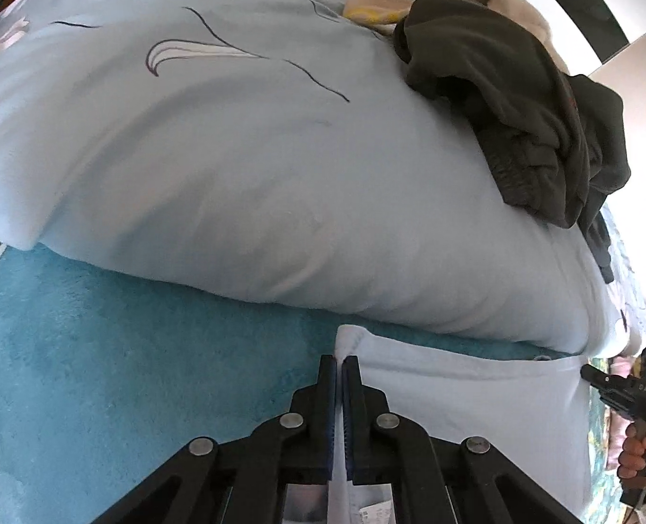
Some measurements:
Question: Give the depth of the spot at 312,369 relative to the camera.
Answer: 157 mm

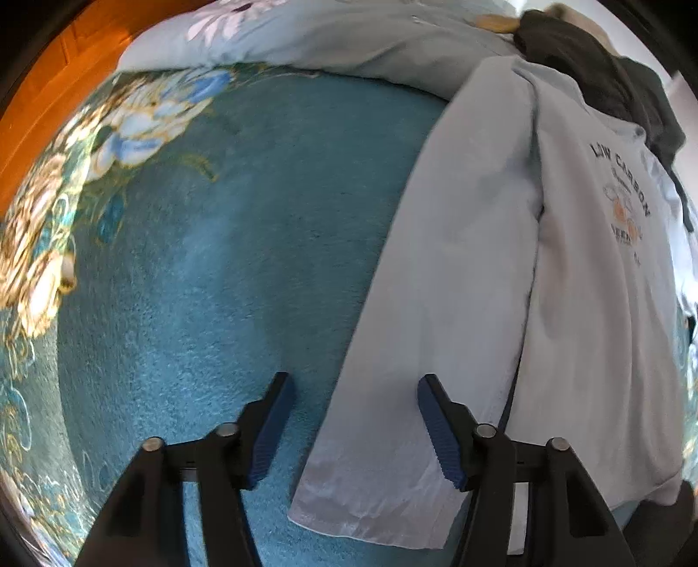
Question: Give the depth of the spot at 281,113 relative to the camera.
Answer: 158 mm

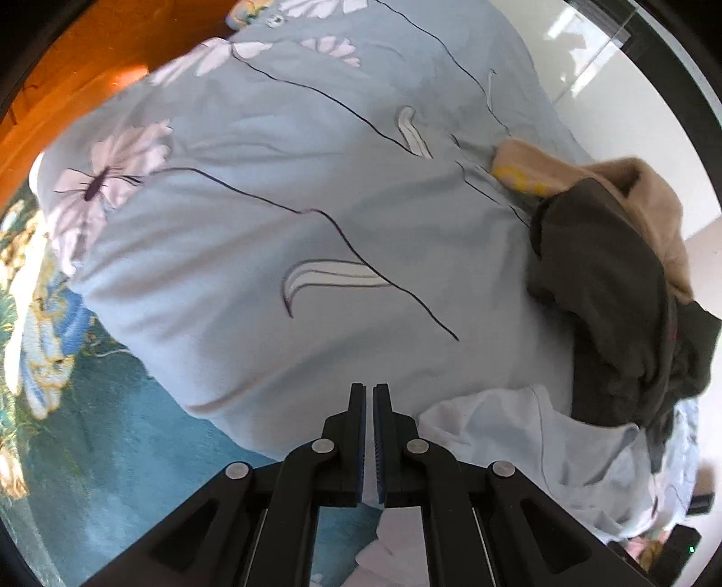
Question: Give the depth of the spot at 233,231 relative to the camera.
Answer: 132 mm

